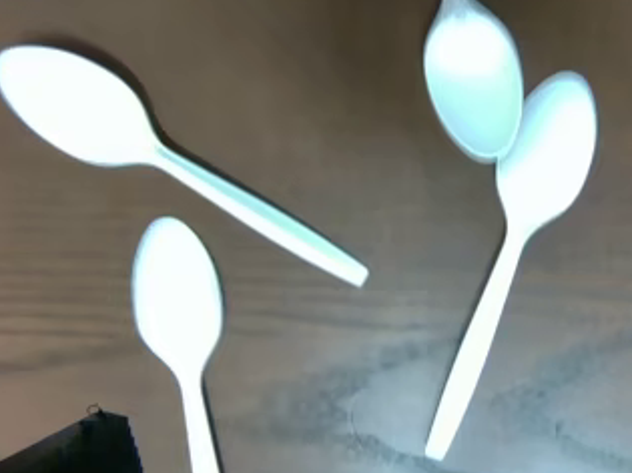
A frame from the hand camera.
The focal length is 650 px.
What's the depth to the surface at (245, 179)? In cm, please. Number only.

28.2

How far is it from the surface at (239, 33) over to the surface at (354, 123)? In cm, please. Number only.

6.1

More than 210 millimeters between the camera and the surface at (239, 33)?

yes

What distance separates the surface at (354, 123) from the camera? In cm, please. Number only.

27.1

